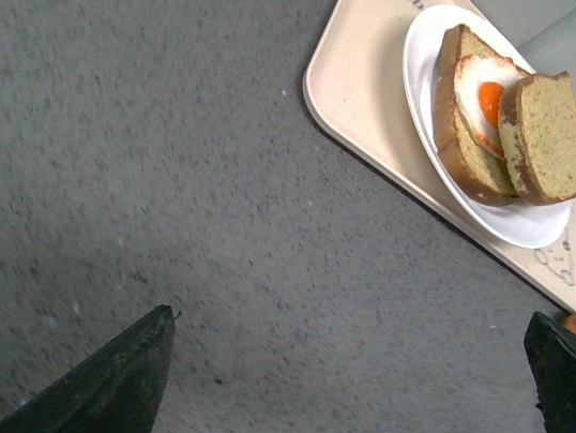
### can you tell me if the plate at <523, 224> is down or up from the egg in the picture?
Down.

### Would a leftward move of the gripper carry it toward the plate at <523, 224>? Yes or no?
No.

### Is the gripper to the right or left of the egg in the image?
Left.

